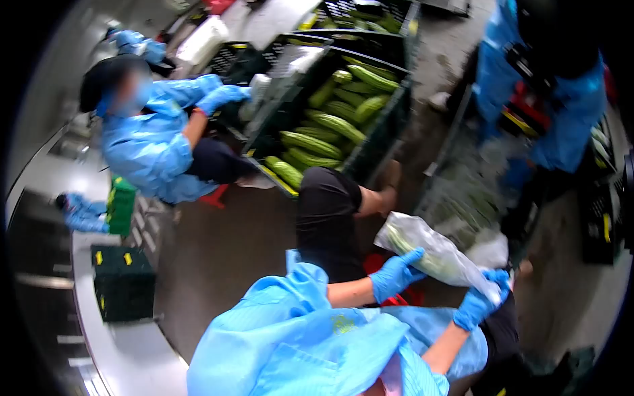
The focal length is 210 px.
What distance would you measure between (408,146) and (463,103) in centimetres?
37.5

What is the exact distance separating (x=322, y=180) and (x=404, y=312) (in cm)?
36.2

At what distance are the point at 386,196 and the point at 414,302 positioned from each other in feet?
1.268

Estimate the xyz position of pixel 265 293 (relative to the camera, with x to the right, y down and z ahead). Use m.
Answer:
(-0.081, 0.148, 0.292)

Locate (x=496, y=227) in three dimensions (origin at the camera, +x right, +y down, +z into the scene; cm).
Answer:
(64.1, 10.1, 53.5)

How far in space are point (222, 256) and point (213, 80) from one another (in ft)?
3.701

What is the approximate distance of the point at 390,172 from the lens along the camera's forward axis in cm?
79.1

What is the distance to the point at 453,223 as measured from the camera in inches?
25.14

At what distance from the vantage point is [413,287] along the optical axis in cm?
67.2

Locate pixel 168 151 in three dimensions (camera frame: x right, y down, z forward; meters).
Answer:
(-0.485, -0.154, 0.538)

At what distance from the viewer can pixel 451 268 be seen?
374 mm

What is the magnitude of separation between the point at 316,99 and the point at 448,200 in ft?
2.228

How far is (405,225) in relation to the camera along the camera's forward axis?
0.484 m

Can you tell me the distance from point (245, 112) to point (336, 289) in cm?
94.2

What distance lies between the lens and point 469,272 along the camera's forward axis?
13.27 inches

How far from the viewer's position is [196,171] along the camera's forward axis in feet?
2.056

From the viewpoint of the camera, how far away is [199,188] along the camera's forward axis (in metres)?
0.722

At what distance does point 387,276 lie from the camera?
1.312 feet
